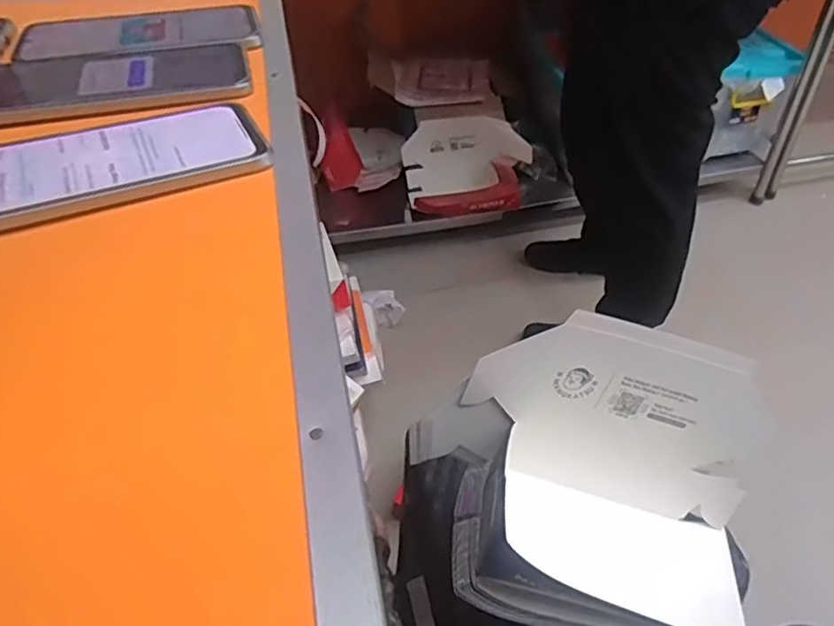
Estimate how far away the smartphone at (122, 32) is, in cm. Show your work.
Opposite edges: (20, 40), (258, 23)
True size parallel to the image plane ≈ 18.6 cm
Size in pixels = √((258 − 20)² + (40 − 23)²) = 239 px
Focal length ≈ 620 px
Distance from the camera = focal length × true size ÷ size in pixels = 620 × 18.6 ÷ 239 = 48.3 cm
